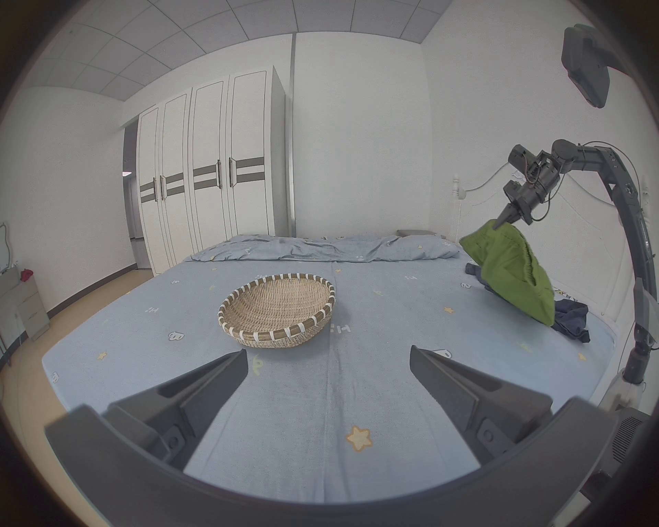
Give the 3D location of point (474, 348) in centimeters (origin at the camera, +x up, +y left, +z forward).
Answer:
(-18.9, -32.6, 30.6)

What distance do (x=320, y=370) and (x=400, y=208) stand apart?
6.274 feet

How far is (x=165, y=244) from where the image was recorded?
4.580ft

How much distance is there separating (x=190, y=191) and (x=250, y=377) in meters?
1.675

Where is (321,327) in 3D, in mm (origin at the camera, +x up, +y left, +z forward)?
(-127, 16, 346)

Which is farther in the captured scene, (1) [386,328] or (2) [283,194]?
(2) [283,194]

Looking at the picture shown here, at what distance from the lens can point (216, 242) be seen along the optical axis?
1413 millimetres

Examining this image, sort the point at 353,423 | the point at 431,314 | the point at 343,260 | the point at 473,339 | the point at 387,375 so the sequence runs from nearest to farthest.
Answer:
1. the point at 353,423
2. the point at 387,375
3. the point at 473,339
4. the point at 431,314
5. the point at 343,260

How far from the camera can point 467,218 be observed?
1.154 metres

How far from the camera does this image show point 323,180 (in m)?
1.743

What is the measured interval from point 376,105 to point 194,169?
6.227 ft

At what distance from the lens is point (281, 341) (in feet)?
0.956

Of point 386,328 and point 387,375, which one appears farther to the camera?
point 386,328

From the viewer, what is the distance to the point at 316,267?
0.805 m

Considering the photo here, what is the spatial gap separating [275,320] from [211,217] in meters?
1.366

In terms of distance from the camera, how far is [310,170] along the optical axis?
5.597 ft

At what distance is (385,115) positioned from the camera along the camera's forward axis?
4.956 ft

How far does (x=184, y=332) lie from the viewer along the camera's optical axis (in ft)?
1.182

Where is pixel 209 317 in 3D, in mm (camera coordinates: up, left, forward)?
(-152, 336, 433)

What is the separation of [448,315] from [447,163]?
164.0cm

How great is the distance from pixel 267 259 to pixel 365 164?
57.66 inches

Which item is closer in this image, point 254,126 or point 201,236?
point 254,126

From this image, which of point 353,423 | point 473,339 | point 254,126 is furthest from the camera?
point 254,126
